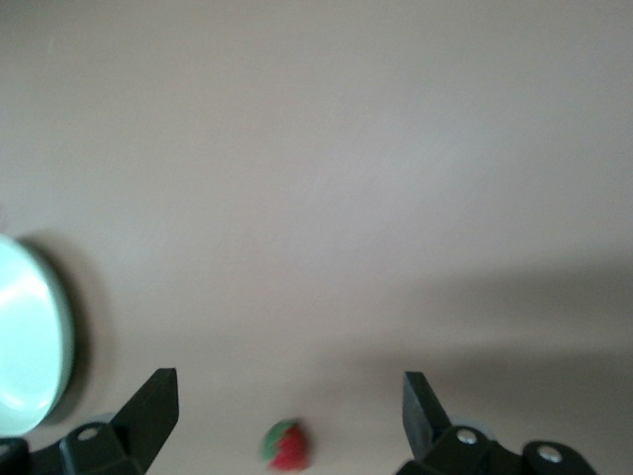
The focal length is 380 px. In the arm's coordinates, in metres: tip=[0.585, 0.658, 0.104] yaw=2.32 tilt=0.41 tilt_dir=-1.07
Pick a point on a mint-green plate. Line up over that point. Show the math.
Mint-green plate: pixel (31, 346)
Spot straight below the gripper: (361, 324)
Error right in the image ≈ -0.345 m
Error up in the image ≈ -0.051 m
Image right, in the arm's axes = (cos(yaw), sin(yaw)) = (cos(2.32), sin(2.32)) = (-0.681, 0.732)
Image up, in the arm's axes = (-sin(yaw), cos(yaw)) = (-0.732, -0.681)
Move = error right × image right + error up × image up = -0.345 × (-0.681, 0.732) + (-0.051) × (-0.732, -0.681) = (0.272, -0.218) m
Target = tip + move = (0.585, 0.658) + (0.272, -0.218) = (0.857, 0.440) m
Distance to move = √(0.272² + (-0.218)²) = 0.349 m
Lined up already (within 0.02 m)? 0.349 ≥ 0.02, so no
